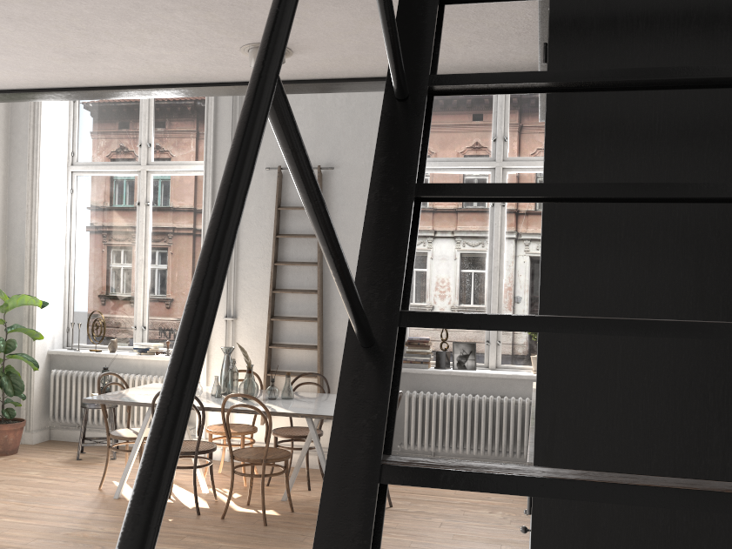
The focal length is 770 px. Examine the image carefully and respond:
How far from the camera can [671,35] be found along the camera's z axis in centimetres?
159

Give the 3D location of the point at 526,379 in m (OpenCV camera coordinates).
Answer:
(1.45, 0.95, 6.96)

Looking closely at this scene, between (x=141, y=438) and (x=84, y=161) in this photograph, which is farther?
(x=84, y=161)

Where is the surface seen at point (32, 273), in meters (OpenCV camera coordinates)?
(-3.38, -0.01, 7.80)

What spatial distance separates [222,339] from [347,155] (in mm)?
2103

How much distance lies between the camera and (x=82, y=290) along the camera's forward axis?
8.25 metres

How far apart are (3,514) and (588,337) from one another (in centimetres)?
506

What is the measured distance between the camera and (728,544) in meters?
1.54

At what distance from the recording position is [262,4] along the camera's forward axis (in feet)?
7.37

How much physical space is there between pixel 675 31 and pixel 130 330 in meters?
7.31

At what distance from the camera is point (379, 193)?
51.5 inches

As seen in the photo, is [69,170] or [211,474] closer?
[211,474]

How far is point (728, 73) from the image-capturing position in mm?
1309

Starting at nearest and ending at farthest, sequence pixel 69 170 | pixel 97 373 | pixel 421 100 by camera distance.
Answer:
pixel 421 100 < pixel 97 373 < pixel 69 170

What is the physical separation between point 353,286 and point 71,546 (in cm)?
446

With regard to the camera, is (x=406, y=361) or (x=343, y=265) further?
(x=406, y=361)

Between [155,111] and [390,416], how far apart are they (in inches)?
297

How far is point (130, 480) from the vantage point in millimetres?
6421

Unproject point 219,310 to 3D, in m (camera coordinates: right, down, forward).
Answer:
(-1.39, 0.34, 7.34)

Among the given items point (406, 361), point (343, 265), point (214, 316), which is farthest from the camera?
point (406, 361)

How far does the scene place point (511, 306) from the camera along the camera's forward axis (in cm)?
725

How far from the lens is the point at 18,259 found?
784 cm

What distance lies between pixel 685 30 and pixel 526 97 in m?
5.87
